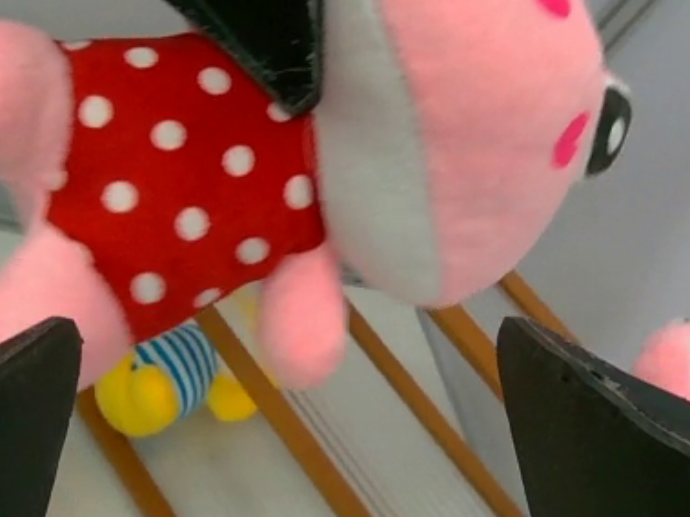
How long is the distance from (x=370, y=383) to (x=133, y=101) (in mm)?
632

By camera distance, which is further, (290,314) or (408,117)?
(290,314)

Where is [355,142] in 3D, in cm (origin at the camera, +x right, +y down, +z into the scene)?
(0.3, -2.9, 17.8)

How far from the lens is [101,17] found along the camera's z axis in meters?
0.615

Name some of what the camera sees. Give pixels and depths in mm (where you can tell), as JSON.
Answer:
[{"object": "blue-striped yellow toy", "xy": [168, 377], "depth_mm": 533}, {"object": "shelf", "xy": [323, 494]}, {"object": "held pink toy", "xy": [452, 104], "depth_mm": 162}]

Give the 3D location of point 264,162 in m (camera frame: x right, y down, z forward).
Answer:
(-0.021, -0.025, 0.185)

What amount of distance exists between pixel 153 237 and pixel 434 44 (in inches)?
3.23

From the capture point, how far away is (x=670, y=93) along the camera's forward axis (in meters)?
0.706

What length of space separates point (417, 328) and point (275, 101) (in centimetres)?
73.9

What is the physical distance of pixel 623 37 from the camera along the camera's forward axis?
75.0cm

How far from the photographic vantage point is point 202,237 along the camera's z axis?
0.182 metres

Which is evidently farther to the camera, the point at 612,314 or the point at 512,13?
the point at 612,314

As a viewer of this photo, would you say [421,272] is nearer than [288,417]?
Yes

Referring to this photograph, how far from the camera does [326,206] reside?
7.56 inches

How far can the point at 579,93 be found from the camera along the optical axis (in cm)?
17.3

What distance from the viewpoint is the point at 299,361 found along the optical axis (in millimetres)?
195

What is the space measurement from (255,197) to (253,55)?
3.7 cm

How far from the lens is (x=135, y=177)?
17.5cm
